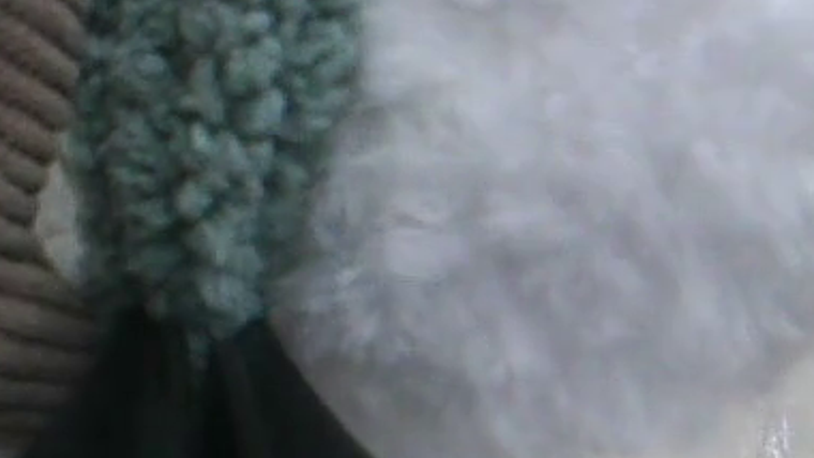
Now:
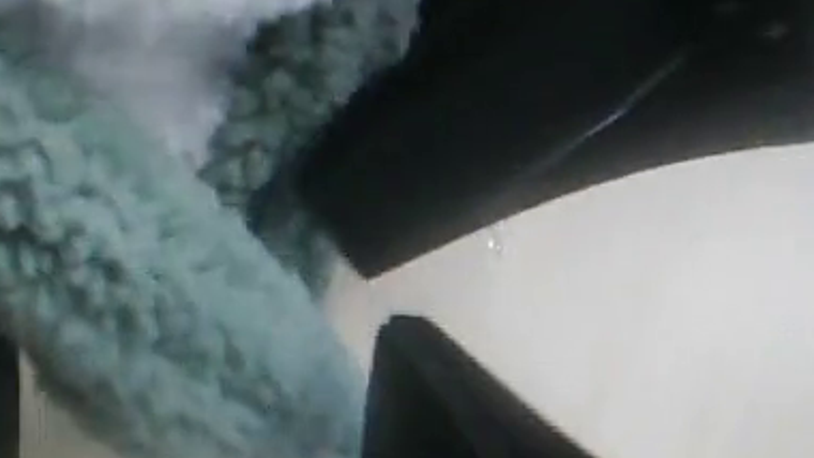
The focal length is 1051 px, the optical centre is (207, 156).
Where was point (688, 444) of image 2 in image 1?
out of view
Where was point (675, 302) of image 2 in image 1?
out of view
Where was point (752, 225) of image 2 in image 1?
out of view
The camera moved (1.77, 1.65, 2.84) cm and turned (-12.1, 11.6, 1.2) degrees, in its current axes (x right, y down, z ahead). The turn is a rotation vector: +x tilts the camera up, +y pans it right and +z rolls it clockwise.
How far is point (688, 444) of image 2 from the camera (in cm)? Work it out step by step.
Same point in image 1: out of view, so can't triangulate
Depth: about 30.5 cm
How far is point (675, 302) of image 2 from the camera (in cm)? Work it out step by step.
Same point in image 1: out of view, so can't triangulate
Depth: about 33.0 cm
